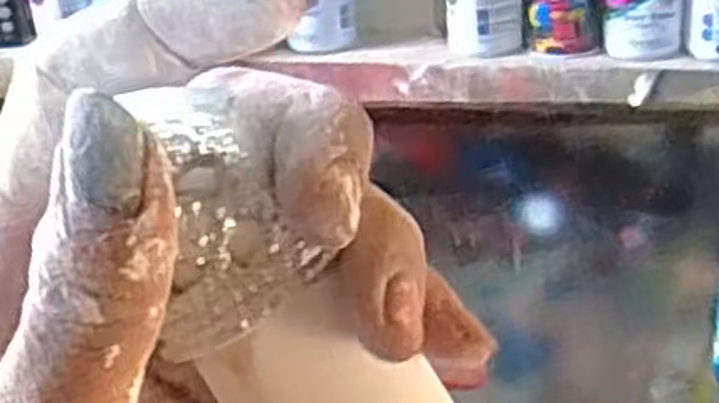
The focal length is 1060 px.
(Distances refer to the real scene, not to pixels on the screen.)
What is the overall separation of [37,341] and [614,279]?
94.1 centimetres

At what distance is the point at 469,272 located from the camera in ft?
3.57

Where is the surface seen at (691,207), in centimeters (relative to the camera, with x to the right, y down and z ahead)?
(31.2, 0.6, 99.2)

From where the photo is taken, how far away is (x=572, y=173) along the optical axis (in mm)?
999

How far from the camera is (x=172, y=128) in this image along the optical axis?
0.16 metres

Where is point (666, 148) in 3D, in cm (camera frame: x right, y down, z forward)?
(28.2, -4.9, 97.2)

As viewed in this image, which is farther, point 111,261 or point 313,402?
point 313,402

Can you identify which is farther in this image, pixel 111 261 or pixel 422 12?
pixel 422 12

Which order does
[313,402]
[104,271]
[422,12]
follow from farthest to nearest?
[422,12], [313,402], [104,271]

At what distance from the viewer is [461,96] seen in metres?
0.91

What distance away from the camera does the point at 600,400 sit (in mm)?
1104

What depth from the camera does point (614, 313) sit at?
106.2 cm

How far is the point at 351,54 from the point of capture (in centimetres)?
93.1

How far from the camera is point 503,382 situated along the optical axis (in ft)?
3.70

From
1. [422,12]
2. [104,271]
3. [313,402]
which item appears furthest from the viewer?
[422,12]

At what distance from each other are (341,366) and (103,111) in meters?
0.06

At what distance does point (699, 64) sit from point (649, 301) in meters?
0.29

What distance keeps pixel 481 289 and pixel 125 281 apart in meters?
0.96

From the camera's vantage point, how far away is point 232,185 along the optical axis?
0.17 m

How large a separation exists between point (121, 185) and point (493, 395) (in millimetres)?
1020

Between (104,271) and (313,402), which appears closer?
(104,271)

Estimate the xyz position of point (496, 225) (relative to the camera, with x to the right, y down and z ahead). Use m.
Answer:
(0.136, 0.024, 1.051)

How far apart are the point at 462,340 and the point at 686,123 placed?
834mm
